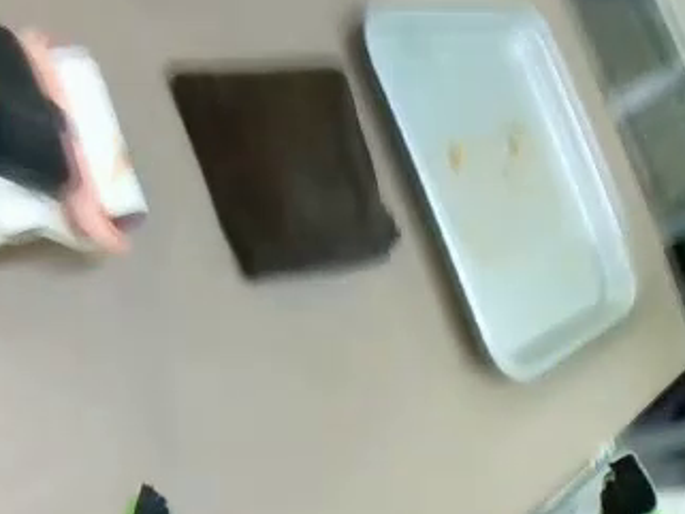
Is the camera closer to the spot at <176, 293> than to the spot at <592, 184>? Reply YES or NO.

YES

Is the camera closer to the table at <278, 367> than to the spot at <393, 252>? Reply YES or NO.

YES

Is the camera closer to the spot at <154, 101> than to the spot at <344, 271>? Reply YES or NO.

YES

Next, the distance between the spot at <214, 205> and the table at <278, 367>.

about 13.8 centimetres

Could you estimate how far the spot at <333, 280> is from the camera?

about 67.5 centimetres

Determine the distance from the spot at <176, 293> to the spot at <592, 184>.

about 56.5 centimetres

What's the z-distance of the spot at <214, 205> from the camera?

about 59.0 centimetres

